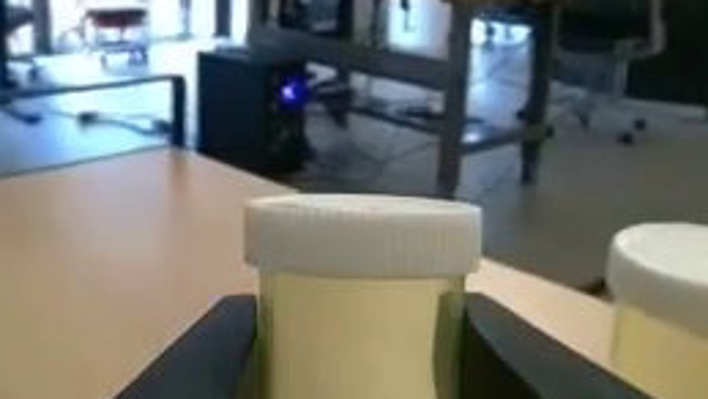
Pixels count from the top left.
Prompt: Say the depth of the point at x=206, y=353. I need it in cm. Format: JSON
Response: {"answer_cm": 8.6}

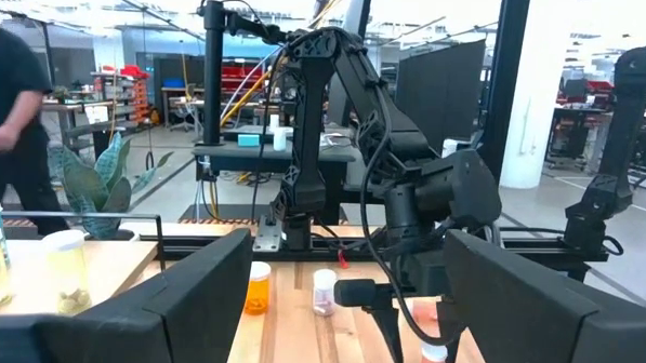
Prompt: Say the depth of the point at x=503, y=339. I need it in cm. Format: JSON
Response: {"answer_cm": 7.8}

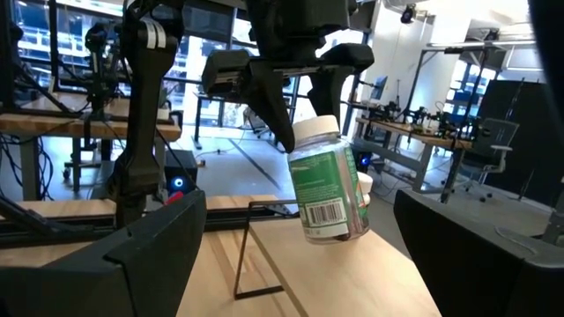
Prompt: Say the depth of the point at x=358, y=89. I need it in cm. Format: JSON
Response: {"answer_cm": 482.9}

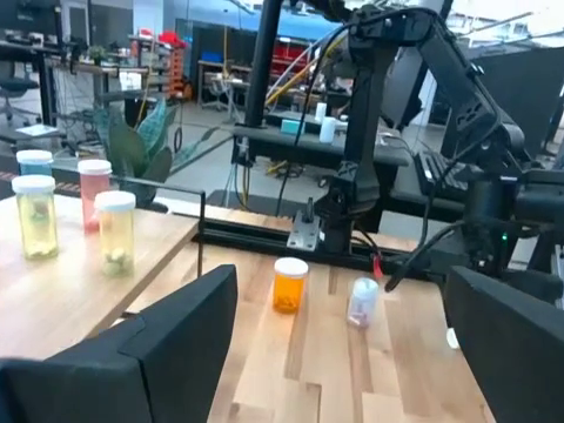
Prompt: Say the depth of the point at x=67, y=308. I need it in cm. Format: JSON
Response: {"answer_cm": 25.7}

